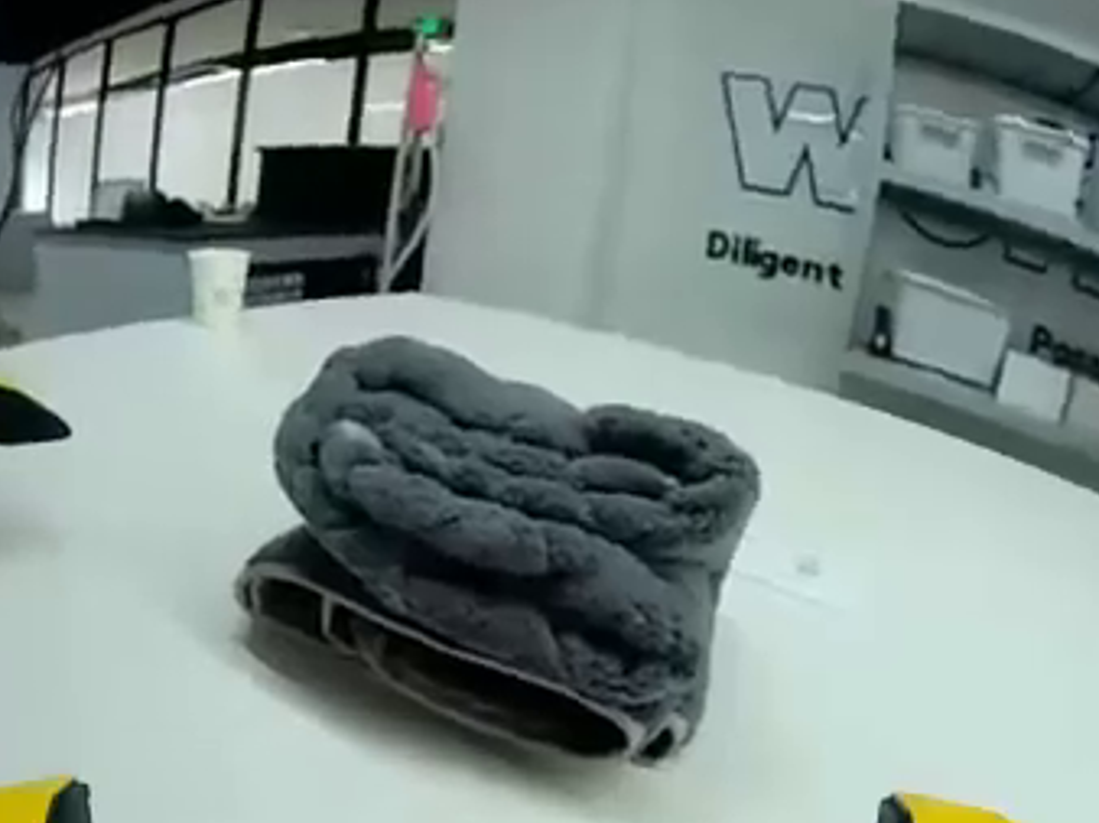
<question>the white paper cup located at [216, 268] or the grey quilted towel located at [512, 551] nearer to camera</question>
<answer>grey quilted towel</answer>
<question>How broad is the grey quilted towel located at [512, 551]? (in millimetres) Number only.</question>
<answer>130</answer>
